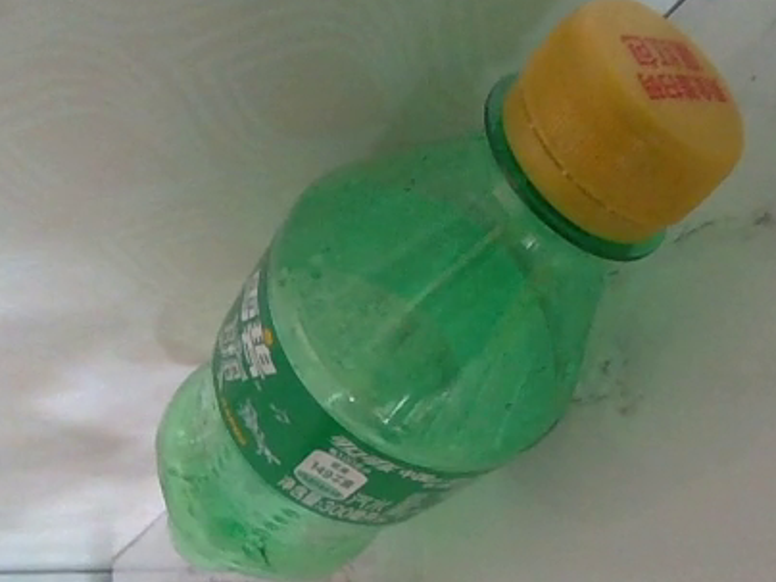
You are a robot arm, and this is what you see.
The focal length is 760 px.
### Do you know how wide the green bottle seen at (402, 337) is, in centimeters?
6 centimeters.

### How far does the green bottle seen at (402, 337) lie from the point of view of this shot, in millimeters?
114 millimeters.

